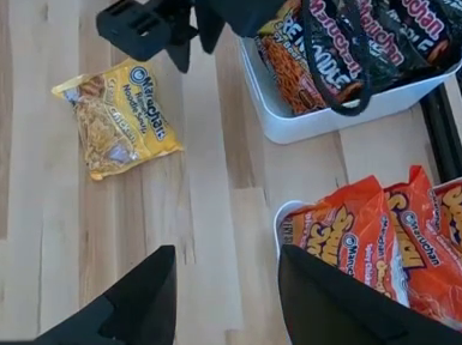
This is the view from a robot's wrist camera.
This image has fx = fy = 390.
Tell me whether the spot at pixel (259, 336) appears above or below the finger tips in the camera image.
below
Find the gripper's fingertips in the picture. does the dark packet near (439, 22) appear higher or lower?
higher
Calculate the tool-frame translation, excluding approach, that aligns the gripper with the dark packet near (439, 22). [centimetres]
right: 21.9, up: 8.2
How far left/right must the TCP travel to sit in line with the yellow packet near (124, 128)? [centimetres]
left: 8.7
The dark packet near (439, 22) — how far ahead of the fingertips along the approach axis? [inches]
11.6
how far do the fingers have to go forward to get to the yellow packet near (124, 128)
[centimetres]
34.2
